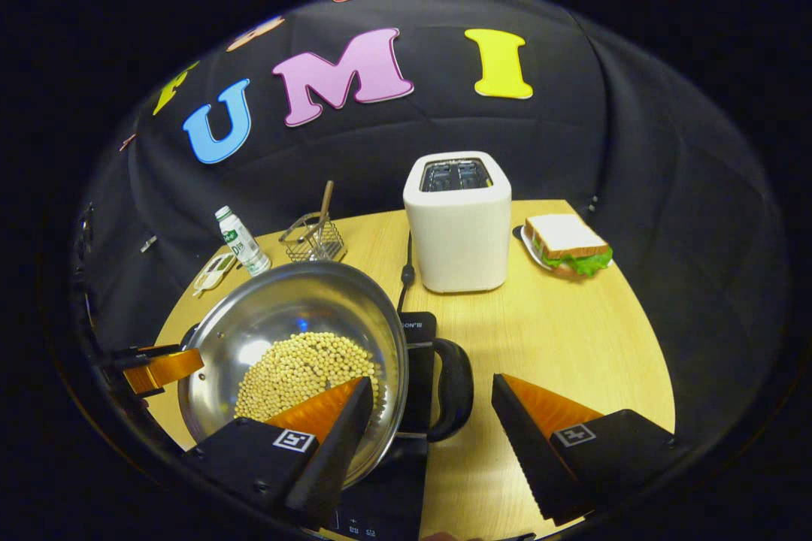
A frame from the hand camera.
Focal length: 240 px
If a person looks straight into the lens, is the white toaster on their right side relative to the sandwich? -> yes
To push the sandwich away from the white bottle seen at x=238, y=239, should I put my hand on the left or right side of the sandwich, as seen from the camera? -> left
Keeping the white toaster visible while masking the white bottle seen at x=238, y=239, from which side of the image should a card slide in: right or left? -> left
Adding atmospheric haze in post, where far objects fade toward gray, which of the white bottle seen at x=238, y=239 or the white toaster would fade more toward gray? -> the white bottle
